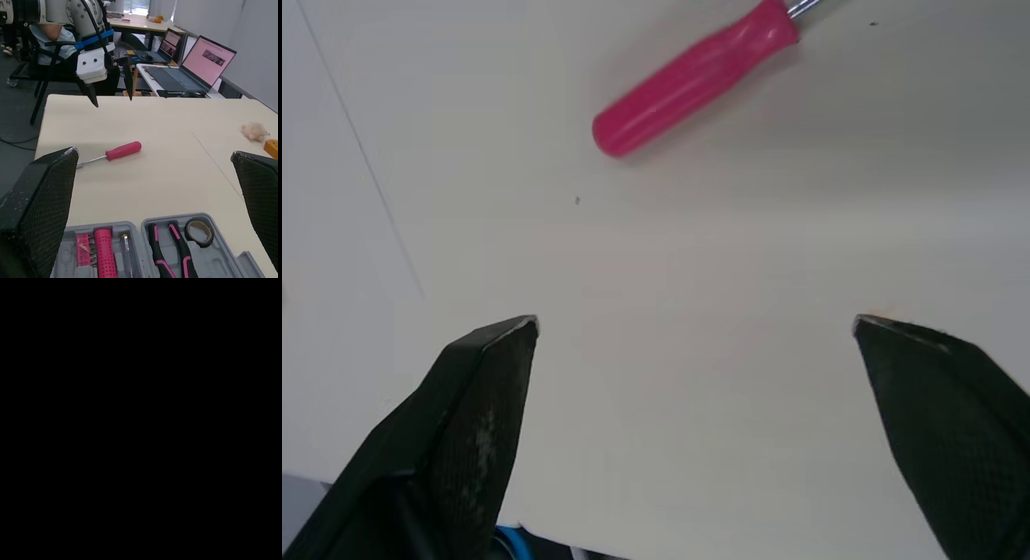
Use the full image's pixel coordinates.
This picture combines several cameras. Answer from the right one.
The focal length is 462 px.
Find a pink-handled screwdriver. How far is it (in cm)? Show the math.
Position in the image: (691, 75)
Opposite edges: (689, 47), (722, 93)
Apparent span = √((722 − 689)² + (93 − 47)²) = 57 px
Physical span ≈ 2.0 cm
Depth = focal length × physical span / apparent span = 462 × 2.0 / 57 = 16.2 cm
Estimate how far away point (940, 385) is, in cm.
7.2
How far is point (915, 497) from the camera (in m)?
0.081
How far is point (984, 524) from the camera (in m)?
0.063
